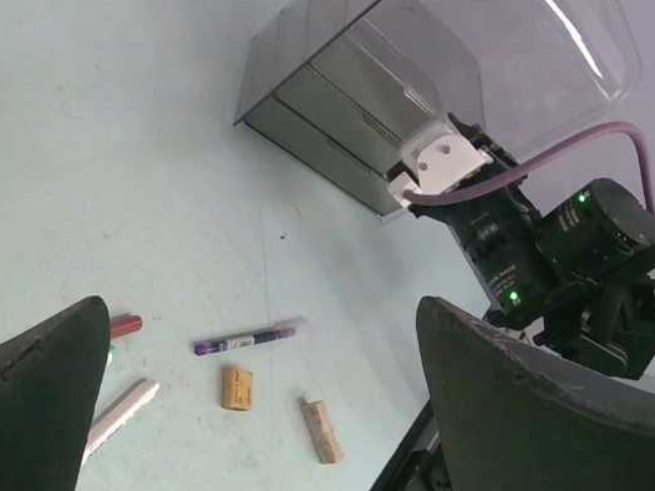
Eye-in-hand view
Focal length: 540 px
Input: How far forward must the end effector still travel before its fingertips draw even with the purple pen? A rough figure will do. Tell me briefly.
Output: Looks like 19 cm.
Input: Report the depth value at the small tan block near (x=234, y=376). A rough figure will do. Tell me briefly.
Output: Somewhere near 44 cm.
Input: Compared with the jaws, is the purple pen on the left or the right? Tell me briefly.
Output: right
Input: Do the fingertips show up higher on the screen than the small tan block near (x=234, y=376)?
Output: Yes.
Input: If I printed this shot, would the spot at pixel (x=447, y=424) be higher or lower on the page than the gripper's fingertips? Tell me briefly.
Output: In the shot, the spot at pixel (x=447, y=424) appears lower than the gripper's fingertips.
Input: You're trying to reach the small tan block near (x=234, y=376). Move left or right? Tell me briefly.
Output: Going by the photo, left.
